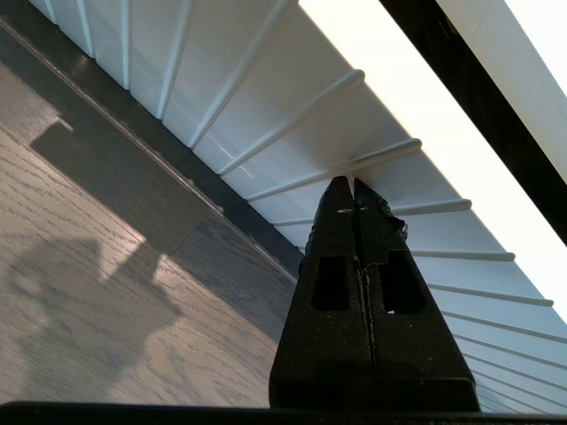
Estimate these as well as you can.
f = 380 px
[request] Now find how far the spot at pixel [260, 333] is from the spot at pixel [26, 370]. (Unit: centimetres) Answer in a sentence.
[reply] I get 25.1 cm.
[request] Now find how far the spot at pixel [121, 291] is from the spot at pixel [250, 348]. (Unit: centimetres) Answer in a sentence.
[reply] I get 17.1 cm.
[request] Now find how far the spot at pixel [31, 284] is from the spot at pixel [20, 123]. (Unit: centimetres) Answer in a sentence.
[reply] I get 17.2 cm.
[request] is the camera less than 20 cm away from the spot at pixel [20, 123]
Yes or no?
[reply] no
[request] distance from camera to the spot at pixel [31, 284]? (Unit: centimetres) Tell me briefly.
[reply] Estimated at 41.8 cm.
[request] What's the depth to the spot at pixel [250, 348]? (Unit: centimetres) Tell me briefly.
[reply] Somewhere near 49.3 cm.
[request] what depth is the spot at pixel [167, 208] at
(Unit: centimetres) Answer in a sentence.
[reply] It's roughly 47.0 cm from the lens.
